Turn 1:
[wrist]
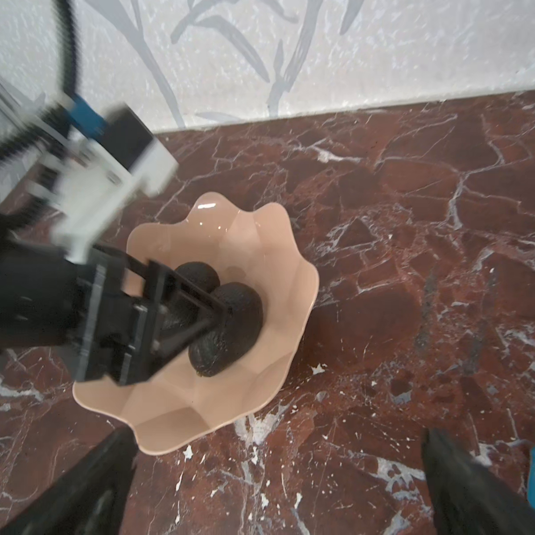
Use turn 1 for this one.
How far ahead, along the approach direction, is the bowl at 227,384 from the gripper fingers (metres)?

0.147

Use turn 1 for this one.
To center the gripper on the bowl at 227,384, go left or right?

left

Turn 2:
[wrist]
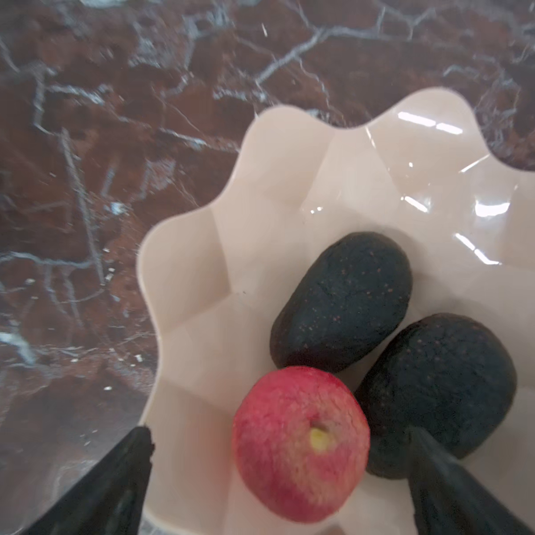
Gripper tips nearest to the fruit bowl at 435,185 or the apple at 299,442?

apple

